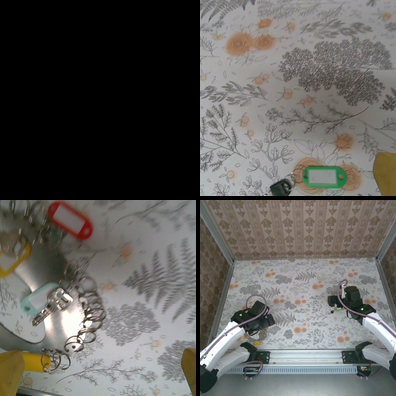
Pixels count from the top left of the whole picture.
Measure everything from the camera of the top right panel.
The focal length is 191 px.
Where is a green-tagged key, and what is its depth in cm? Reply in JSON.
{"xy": [323, 176], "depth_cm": 21.6}
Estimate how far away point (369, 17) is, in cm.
29.4
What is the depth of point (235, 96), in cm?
27.4
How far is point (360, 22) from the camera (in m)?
0.29
